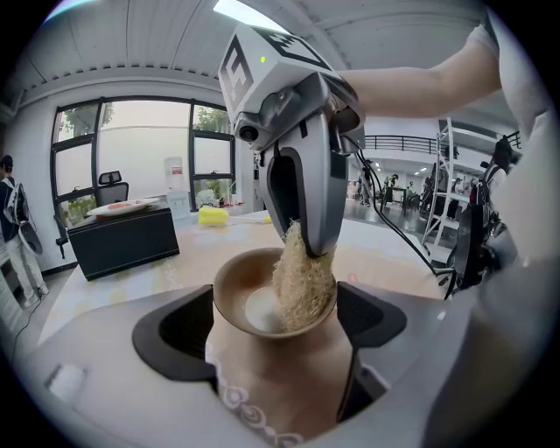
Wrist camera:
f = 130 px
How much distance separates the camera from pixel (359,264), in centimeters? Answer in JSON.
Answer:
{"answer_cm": 22.3}
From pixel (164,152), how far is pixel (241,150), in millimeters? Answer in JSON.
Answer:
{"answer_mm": 1490}
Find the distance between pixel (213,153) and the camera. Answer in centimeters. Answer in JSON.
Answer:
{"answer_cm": 240.4}
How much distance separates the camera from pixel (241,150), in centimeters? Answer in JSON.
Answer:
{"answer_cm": 249.8}
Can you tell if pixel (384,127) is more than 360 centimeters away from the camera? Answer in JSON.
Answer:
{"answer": true}
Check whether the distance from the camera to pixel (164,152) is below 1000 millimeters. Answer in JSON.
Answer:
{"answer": false}
